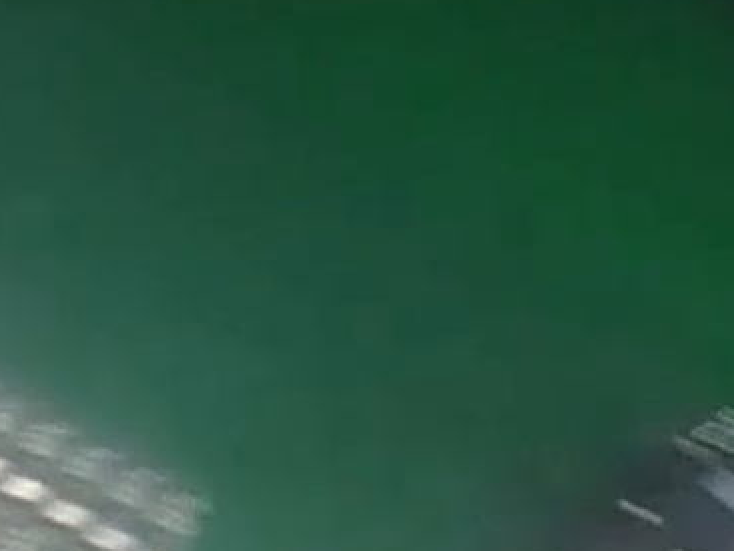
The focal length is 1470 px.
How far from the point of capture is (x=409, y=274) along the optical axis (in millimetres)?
548

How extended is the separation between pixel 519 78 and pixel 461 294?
0.272ft

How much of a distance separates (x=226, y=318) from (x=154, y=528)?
214 mm

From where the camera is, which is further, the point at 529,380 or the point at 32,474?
the point at 529,380

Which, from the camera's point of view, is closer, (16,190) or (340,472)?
(16,190)

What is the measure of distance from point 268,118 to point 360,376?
4.13 inches

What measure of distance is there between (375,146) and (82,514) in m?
0.231

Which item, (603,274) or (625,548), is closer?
(625,548)

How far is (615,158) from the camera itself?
1.767 ft

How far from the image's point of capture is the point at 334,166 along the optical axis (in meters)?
0.530

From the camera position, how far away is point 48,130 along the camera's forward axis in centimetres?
50.5

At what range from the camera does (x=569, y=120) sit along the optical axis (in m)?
0.533

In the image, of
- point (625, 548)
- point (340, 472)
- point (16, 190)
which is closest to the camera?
point (625, 548)

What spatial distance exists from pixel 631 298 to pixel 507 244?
5.2 cm

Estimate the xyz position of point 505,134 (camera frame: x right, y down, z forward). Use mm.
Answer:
(49, -50, 531)

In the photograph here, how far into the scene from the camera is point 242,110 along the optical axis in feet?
1.706

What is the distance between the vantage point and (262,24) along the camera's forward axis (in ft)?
1.657

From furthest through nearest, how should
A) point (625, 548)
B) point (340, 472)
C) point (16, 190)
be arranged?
point (340, 472) > point (16, 190) > point (625, 548)

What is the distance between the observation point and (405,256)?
1.792 feet

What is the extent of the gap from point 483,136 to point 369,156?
4.1cm

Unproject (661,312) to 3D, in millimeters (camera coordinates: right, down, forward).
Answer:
(109, 14, 562)

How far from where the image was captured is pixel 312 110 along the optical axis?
0.521m

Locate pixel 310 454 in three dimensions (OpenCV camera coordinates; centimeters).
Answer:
(-2.2, 6.7, 55.7)
